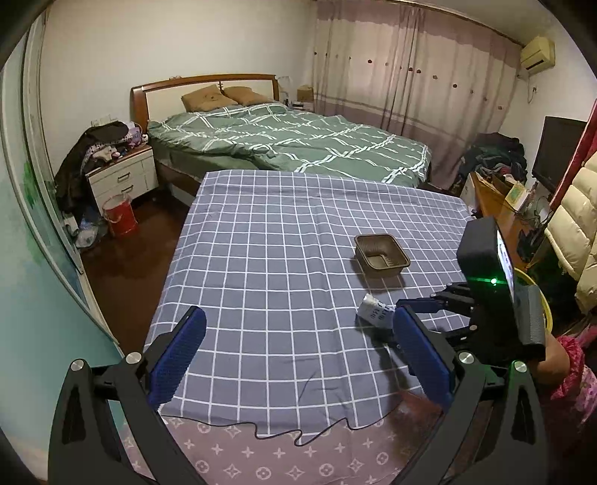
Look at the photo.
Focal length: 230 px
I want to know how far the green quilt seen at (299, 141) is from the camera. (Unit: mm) 1325 mm
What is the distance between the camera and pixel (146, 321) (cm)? 92.5 cm
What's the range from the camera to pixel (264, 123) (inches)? 67.2 in
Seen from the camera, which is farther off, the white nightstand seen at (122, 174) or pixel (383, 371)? the white nightstand seen at (122, 174)
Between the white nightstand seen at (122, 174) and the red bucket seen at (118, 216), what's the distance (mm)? 356 mm
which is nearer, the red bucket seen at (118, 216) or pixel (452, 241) pixel (452, 241)
